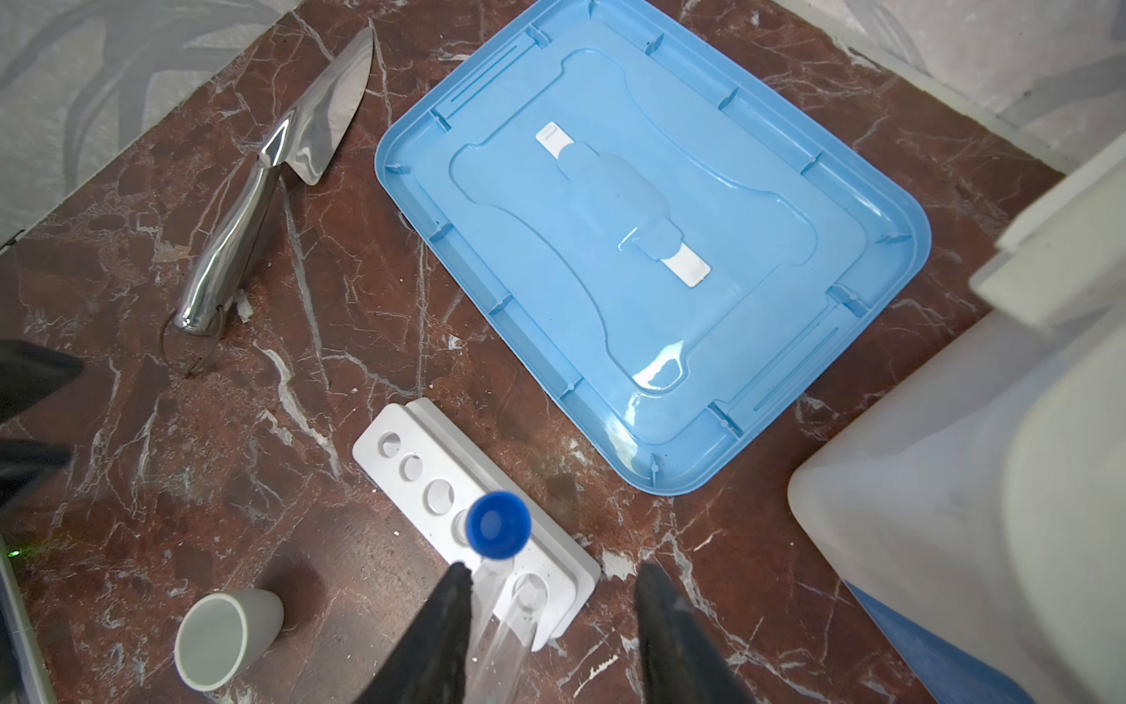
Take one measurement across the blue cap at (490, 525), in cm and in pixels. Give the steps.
Physical size ≈ 1.6 cm
Edges: (465, 525), (531, 525)
Size in the image = 531 − 465 = 66 px
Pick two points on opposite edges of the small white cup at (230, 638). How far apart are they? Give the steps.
Physical size ≈ 4.6 cm
Edges: (198, 600), (251, 663)
Size in the image = √((251 − 198)² + (663 − 600)²) = 82 px
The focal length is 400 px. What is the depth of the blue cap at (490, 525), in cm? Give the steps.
Depth = focal length × physical size / size in the image = 400 × 1.6 / 66 = 9.7 cm
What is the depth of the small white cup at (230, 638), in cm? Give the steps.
Depth = focal length × physical size / size in the image = 400 × 4.6 / 82 = 22.4 cm
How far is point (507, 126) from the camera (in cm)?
31.6
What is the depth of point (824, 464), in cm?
19.3
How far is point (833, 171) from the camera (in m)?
0.270
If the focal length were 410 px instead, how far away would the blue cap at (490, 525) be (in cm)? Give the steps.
Depth = focal length × physical size / size in the image = 410 × 1.6 / 66 = 9.9 cm
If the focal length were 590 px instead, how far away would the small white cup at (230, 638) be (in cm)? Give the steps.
Depth = focal length × physical size / size in the image = 590 × 4.6 / 82 = 33.1 cm
